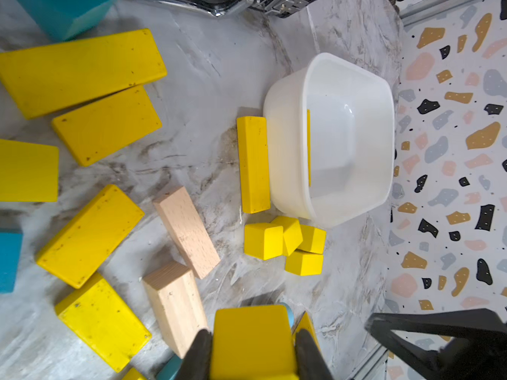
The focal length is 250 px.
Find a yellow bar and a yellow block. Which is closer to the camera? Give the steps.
Yellow bar: at (252, 163), depth ≈ 25.3 cm
Yellow block: at (251, 359), depth ≈ 8.2 cm
Comparison: 8.2 < 25.3
Closer to the camera: yellow block
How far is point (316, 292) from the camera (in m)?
0.385
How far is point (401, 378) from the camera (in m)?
0.650
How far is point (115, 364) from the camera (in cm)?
17.4
